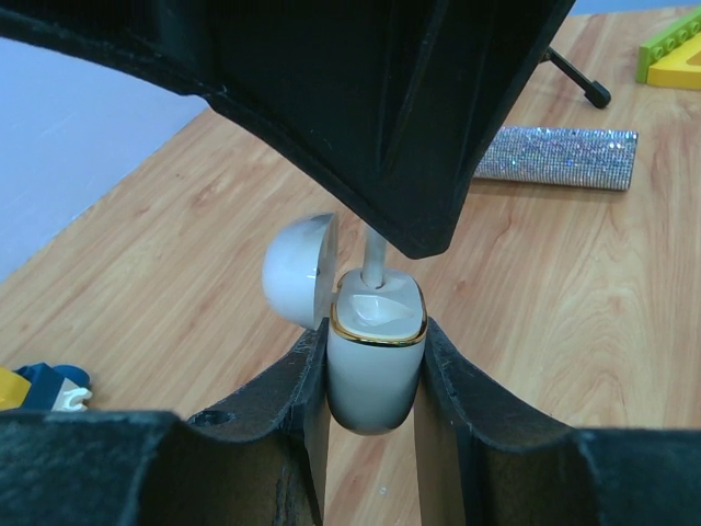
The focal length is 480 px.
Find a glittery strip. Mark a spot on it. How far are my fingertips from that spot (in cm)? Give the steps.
Where the fingertips would meet: pixel (377, 323), depth ≈ 14.9 cm
Glittery strip: pixel (549, 156), depth ≈ 32.5 cm
Ahead = object depth − fingertip depth = 32.5 − 14.9 = 17.6 cm
Right of the fingertips ≈ 11.6 cm
Down from the fingertips ≈ -9.4 cm
Straight-line distance = √(ahead² + right² + down²) = √(17.6² + 11.6² + (-9.4)²) = 23.1 cm
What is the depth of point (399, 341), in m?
0.099
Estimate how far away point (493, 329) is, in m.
0.277
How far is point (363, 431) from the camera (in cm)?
10.6
